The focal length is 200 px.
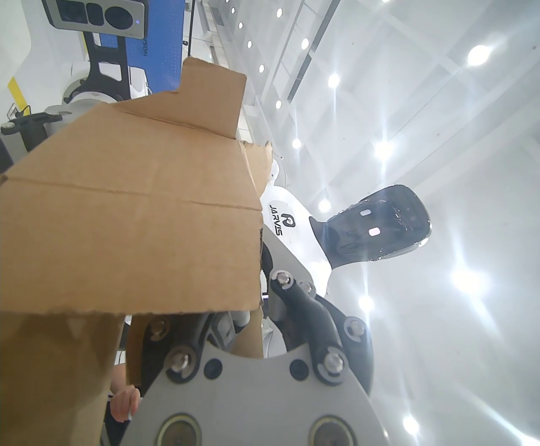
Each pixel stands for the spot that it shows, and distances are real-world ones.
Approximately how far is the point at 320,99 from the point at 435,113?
7.769 feet

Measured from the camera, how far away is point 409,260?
3.334 meters

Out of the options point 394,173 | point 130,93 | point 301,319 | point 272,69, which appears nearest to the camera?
point 301,319

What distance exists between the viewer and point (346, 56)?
3942mm

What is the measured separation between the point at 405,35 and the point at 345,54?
121.6 centimetres

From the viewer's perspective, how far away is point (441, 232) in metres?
2.944

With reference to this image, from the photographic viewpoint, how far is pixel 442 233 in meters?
2.935

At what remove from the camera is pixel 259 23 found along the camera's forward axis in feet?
17.007

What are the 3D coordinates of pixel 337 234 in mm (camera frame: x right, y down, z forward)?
(200, 18, 509)

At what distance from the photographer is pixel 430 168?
120.63 inches

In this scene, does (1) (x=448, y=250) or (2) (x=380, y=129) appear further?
(2) (x=380, y=129)

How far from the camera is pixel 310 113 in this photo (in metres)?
4.770

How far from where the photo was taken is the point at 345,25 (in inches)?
149.96

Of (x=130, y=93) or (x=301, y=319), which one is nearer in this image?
(x=301, y=319)

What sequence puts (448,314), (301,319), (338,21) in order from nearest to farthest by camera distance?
(301,319)
(448,314)
(338,21)

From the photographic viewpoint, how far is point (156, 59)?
2.393 meters

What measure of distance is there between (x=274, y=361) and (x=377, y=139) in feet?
15.209

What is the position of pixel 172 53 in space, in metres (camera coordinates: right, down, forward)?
(-1.069, -2.166, 2.401)

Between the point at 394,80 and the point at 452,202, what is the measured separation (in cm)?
233.2

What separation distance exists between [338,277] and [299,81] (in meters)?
4.780

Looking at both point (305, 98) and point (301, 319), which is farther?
point (305, 98)

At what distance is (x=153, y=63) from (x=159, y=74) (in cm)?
13.6

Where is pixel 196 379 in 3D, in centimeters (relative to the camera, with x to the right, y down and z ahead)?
(-1.7, 4.3, 5.6)
